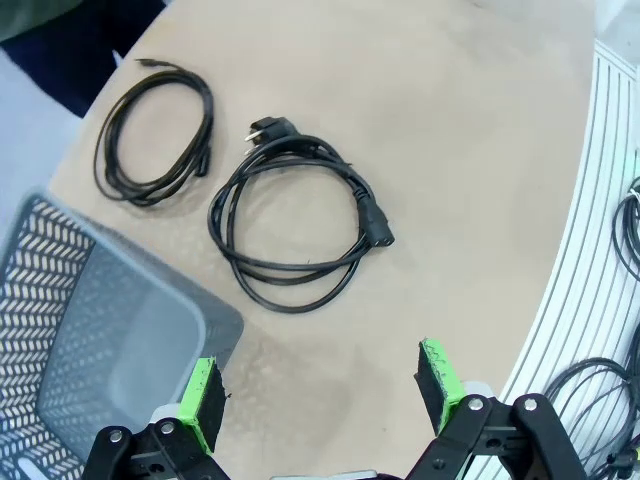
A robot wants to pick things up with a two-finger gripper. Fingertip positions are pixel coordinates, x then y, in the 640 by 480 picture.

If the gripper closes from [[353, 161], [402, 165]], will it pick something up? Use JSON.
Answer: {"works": false, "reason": "misses"}

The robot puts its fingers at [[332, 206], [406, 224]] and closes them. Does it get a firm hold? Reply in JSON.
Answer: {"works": true}

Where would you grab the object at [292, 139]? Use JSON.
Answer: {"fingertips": [[337, 214], [380, 180]]}

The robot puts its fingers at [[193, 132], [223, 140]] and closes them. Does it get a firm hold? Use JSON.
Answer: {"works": true}

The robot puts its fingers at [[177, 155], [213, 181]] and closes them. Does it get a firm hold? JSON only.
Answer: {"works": true}

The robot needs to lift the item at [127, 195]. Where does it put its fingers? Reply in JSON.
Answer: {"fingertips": [[189, 97], [212, 76]]}

